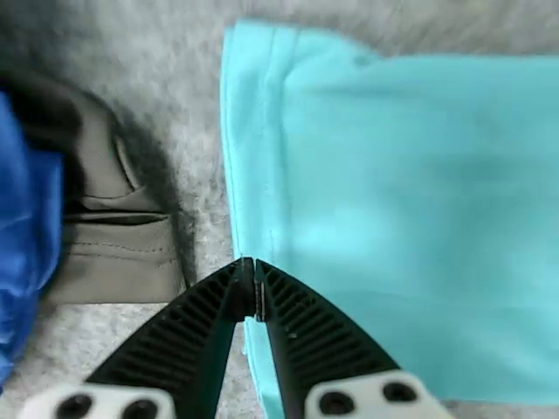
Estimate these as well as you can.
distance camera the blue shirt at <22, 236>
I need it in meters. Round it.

about 0.12 meters

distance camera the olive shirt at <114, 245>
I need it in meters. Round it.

about 0.14 meters

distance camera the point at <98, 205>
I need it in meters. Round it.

about 0.13 meters

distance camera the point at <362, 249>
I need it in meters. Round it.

about 0.15 meters

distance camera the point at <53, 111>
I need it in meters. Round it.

about 0.12 meters

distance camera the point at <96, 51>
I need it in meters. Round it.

about 0.12 meters

